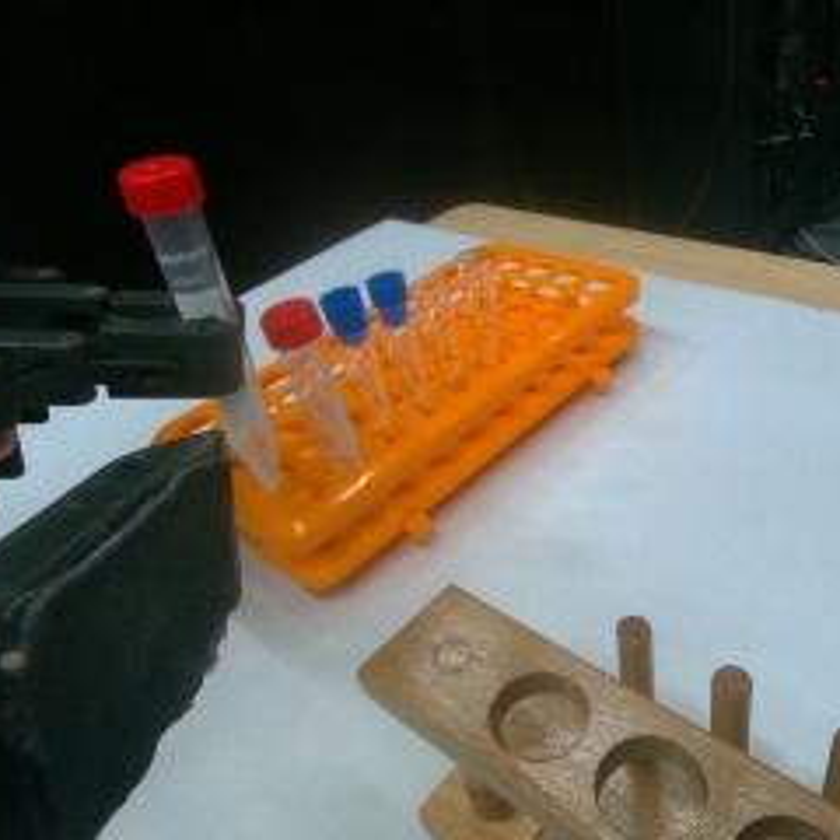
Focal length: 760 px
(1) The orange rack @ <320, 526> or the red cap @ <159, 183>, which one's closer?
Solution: the red cap
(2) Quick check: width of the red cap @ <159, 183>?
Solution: 2.1 centimetres
